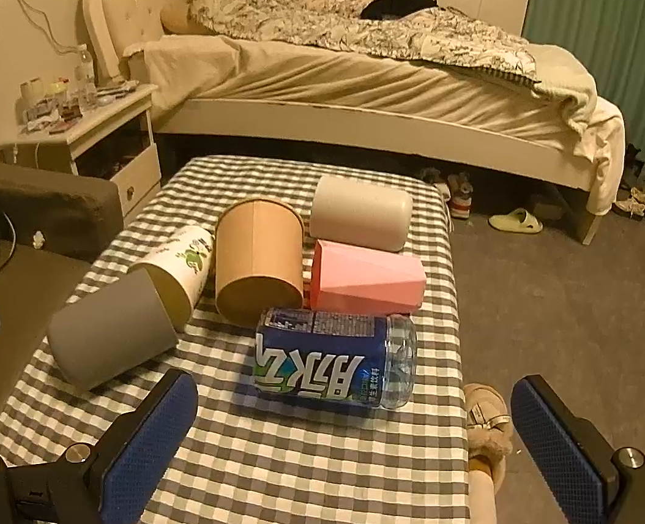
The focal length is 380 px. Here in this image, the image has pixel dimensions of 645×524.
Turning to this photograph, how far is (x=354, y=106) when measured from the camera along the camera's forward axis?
3.917 ft

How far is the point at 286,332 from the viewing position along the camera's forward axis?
0.816ft

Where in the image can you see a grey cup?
(112,335)

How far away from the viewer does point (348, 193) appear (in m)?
0.386

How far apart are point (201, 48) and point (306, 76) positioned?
420 millimetres

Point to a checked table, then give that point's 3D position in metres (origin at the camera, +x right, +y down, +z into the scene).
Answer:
(295,497), at (-0.021, 0.158, 0.219)

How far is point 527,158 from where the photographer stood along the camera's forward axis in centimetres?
116.7

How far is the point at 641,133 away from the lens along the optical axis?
221.1cm

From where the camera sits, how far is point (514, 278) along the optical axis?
1.170 m

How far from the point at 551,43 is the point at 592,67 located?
0.412 meters

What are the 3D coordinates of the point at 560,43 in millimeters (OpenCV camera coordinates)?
(1715, -1640, 2025)

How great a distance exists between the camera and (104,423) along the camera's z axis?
0.801 ft

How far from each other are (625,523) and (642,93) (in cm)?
351.9

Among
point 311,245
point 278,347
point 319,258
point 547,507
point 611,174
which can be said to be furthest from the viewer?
point 611,174

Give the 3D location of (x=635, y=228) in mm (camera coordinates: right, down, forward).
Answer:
(1679, -191, 1516)

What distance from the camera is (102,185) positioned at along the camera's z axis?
67.1 cm

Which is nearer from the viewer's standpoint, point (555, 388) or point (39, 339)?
point (39, 339)

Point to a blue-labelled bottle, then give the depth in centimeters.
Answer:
(335,360), 23.9 centimeters

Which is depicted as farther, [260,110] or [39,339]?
[260,110]

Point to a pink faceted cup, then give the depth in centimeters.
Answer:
[366, 277], 31.1 centimeters

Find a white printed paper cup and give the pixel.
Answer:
(179, 268)

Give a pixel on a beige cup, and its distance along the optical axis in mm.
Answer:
(360, 213), 380 mm

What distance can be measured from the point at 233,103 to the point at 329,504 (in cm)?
127.9
